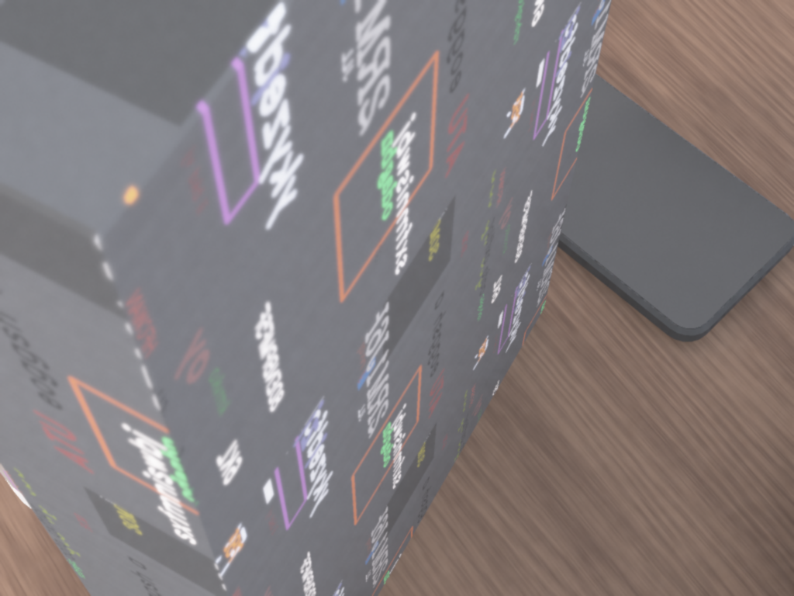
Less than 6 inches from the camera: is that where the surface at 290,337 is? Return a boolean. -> false
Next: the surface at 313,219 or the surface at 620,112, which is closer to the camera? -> For the surface at 313,219 versus the surface at 620,112, closer to the camera is the surface at 313,219.
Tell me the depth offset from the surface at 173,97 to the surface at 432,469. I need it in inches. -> The depth gap between the surface at 173,97 and the farther surface at 432,469 is 10.2 inches.
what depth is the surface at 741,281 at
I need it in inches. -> The surface at 741,281 appears at a camera distance of 18.6 inches.
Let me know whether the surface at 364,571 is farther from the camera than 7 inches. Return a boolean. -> true
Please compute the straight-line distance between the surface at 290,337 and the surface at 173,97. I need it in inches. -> Measured in 3D, the distance from the surface at 290,337 to the surface at 173,97 is 2.9 inches.
